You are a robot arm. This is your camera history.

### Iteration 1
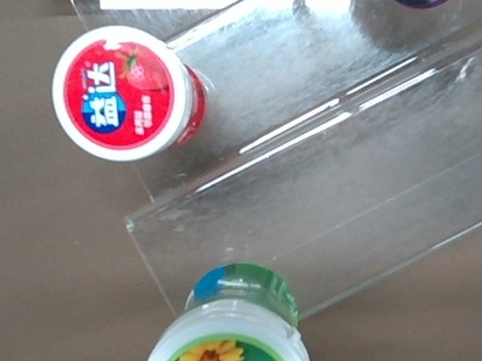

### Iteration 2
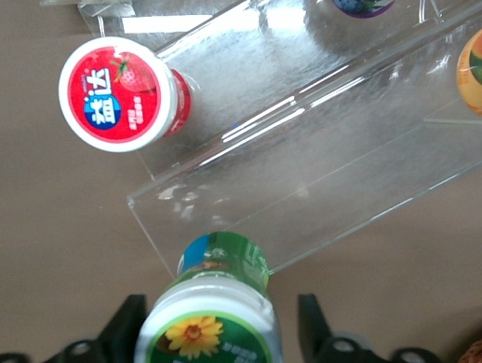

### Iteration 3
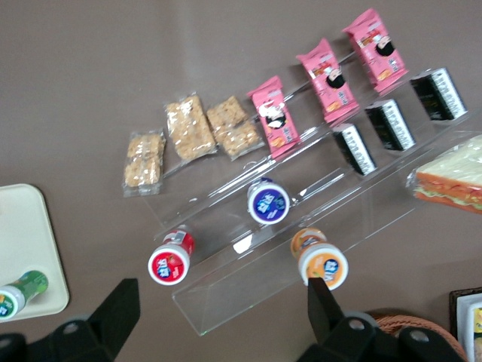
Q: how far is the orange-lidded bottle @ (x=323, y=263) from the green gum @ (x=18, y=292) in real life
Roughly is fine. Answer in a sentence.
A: The distance is about 53 centimeters.
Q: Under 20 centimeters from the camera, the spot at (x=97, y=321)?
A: Yep.
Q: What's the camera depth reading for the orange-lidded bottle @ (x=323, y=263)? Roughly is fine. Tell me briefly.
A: Maybe 34 centimeters.
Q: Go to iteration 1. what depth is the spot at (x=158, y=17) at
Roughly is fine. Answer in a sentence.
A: I'd say 38 centimeters.
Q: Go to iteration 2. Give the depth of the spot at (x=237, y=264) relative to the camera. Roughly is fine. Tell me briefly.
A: 16 centimeters, roughly.
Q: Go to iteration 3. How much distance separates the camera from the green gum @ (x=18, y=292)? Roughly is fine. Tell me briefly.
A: Close to 51 centimeters.
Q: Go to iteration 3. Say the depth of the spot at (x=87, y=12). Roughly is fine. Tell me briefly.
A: 51 centimeters from the camera.
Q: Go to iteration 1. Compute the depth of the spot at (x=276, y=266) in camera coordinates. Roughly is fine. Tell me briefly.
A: About 25 centimeters from the camera.
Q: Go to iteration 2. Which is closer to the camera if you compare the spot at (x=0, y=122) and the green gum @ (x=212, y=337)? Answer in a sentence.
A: The green gum @ (x=212, y=337) is closer.
